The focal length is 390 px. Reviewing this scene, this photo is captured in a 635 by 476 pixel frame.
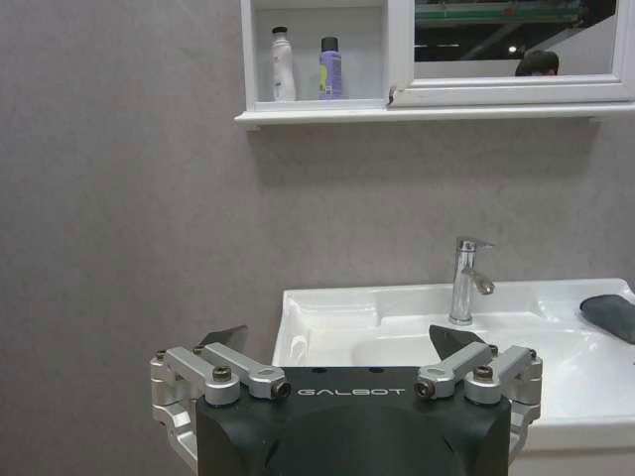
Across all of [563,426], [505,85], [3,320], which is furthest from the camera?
[3,320]

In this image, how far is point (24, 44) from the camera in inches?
33.14

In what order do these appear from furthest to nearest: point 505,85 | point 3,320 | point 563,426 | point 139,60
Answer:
point 3,320
point 139,60
point 505,85
point 563,426

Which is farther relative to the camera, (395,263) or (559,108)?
(395,263)

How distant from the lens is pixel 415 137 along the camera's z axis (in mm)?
869

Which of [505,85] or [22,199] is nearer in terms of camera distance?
[505,85]

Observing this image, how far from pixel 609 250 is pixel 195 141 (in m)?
1.001

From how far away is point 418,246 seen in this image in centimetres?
91.3

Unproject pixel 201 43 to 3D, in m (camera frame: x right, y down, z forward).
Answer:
(-0.253, -0.434, 0.842)

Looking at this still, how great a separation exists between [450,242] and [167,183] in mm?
671

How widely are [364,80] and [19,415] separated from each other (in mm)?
1193

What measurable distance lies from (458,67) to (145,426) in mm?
1127

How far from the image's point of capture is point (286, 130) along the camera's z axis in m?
0.868

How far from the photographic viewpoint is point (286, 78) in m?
0.781

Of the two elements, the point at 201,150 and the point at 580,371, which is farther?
the point at 201,150

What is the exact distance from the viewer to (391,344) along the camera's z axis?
0.806m

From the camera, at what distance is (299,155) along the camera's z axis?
0.877 metres

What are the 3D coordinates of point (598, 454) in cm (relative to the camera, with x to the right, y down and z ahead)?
(34.4, 26.1, 47.4)

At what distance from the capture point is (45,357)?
0.968m

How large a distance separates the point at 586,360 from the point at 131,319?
0.999 meters

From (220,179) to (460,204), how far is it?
21.79 inches

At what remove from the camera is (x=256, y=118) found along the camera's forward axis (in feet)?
2.427

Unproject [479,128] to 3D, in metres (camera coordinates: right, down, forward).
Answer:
(0.361, -0.255, 0.866)
